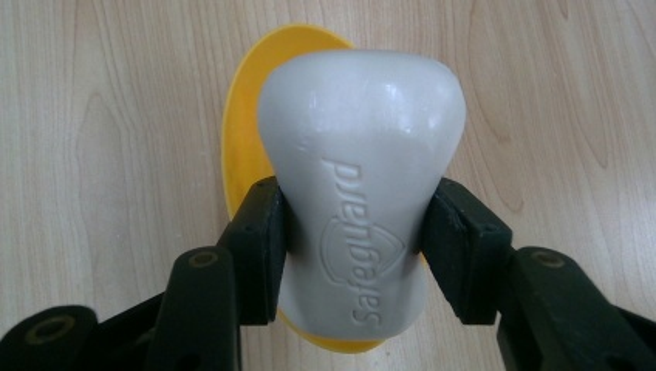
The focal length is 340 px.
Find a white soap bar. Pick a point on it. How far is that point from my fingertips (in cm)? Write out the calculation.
Where the fingertips would meet: pixel (354, 204), depth: about 11.2 cm
White soap bar: pixel (361, 115), depth: about 7.7 cm
Ahead = object depth - fingertip depth = 7.7 - 11.2 = -3.5 cm
Right of the fingertips: about -0.1 cm
Down from the fingertips: about -2.2 cm
Straight-line distance = sqrt(ahead^2 + right^2 + down^2) = sqrt((-3.5)^2 + (-0.1)^2 + (-2.2)^2) = 4.1 cm
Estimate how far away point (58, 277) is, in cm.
16.4
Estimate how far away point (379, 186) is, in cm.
8.2
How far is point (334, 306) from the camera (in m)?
0.094
